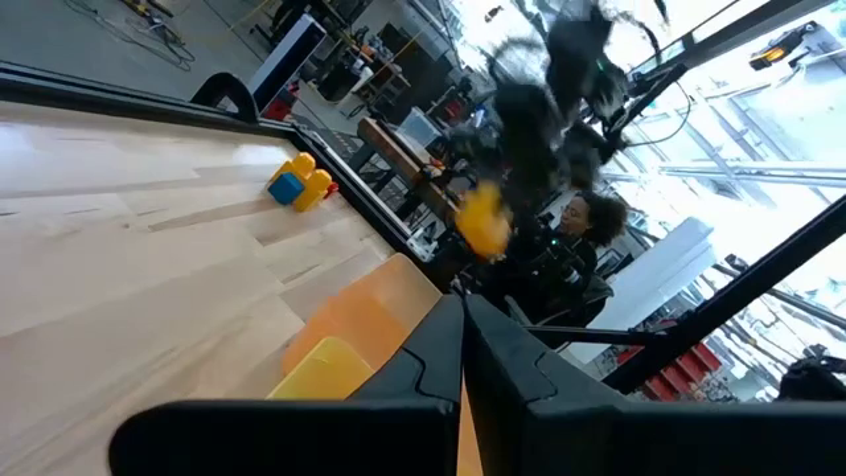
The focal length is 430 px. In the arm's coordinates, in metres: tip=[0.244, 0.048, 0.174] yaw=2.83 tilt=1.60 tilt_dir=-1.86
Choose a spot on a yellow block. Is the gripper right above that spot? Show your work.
Yellow block: at (333, 370)
Spot straight below the gripper: below the image
Gap right in the image: about 0.032 m
Gap up in the image: about 0.158 m
Image right, in the arm's axes = (cos(yaw), sin(yaw)) = (cos(2.83), sin(2.83)) = (-0.952, 0.307)
Image up, in the arm's axes = (-sin(yaw), cos(yaw)) = (-0.307, -0.952)
Move = gap right * image right + gap up * image up = 0.032 * (-0.952, 0.307) + 0.158 * (-0.307, -0.952) = (-0.079, -0.141) m
Goal = tip + move = (0.244, 0.048) + (-0.079, -0.141) = (0.165, -0.093) m
Length of the move = sqrt((-0.079)^2 + (-0.141)^2) = 0.162 m
Lined up (within 0.02 m)? 0.162 >= 0.02, so no
